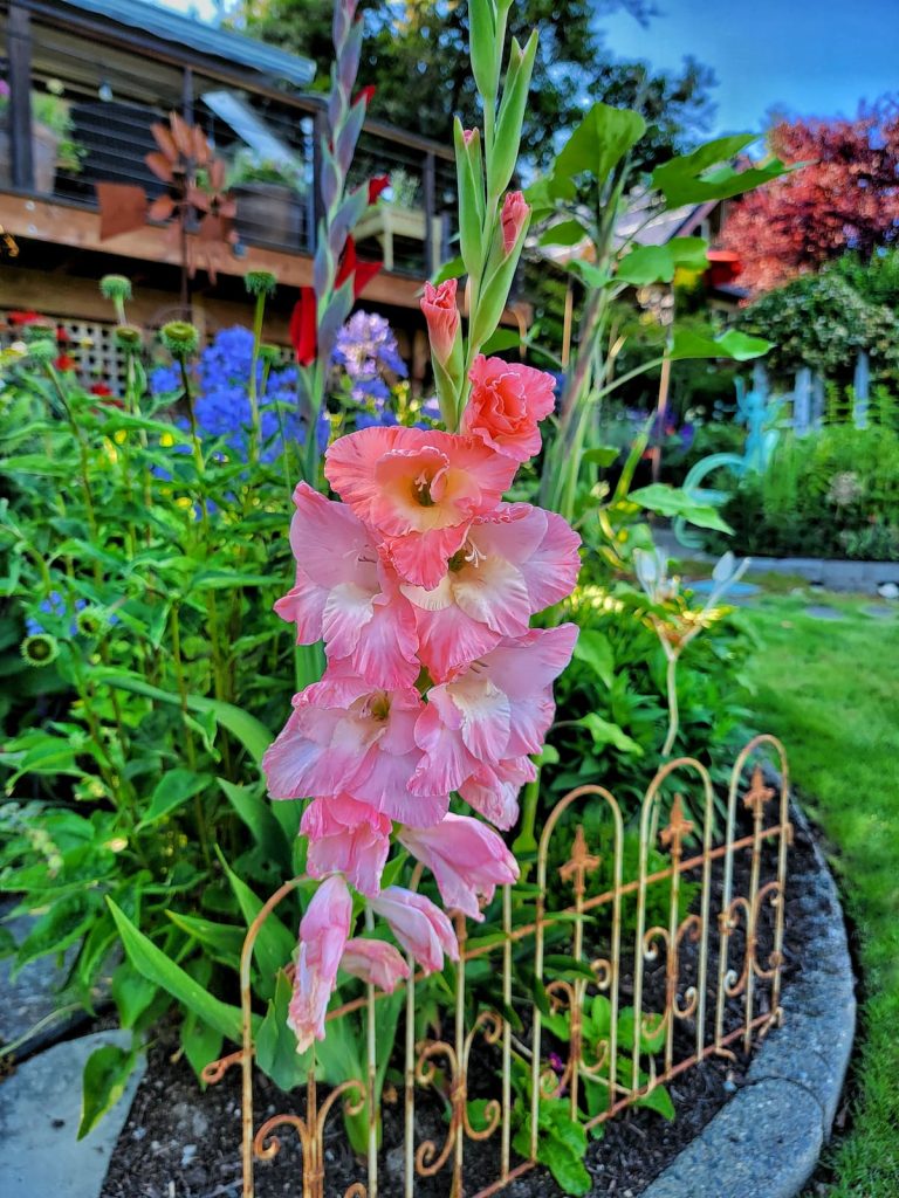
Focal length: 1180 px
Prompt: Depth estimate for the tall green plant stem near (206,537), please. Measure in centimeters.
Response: 115.0 cm.

